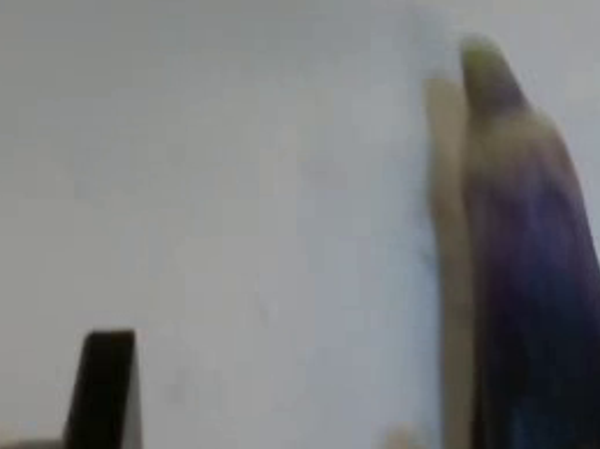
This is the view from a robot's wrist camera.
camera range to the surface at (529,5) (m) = 0.351
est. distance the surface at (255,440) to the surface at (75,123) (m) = 0.089
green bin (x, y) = Not in frame
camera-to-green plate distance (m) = No green plate visible
